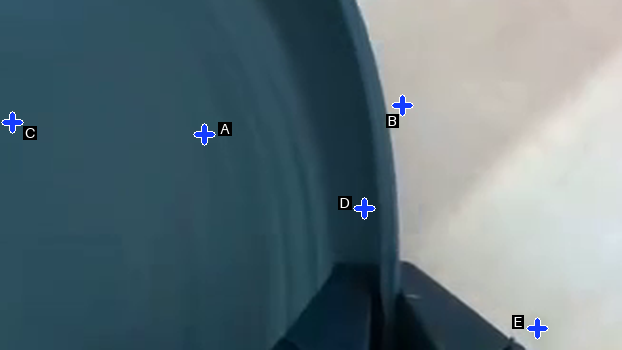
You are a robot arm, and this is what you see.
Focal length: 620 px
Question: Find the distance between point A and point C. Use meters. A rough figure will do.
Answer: Just about 0.04 m.

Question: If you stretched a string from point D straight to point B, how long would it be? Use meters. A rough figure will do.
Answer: Somewhere around 0.04 m.

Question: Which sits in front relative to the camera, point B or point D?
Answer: Pretty sure it's point D.

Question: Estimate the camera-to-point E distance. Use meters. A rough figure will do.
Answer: Somewhere near 0.13 m.

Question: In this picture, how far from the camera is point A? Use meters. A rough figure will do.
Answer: The depth is 0.13 m.

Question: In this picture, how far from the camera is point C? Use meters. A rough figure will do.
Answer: About 0.13 m from the camera.

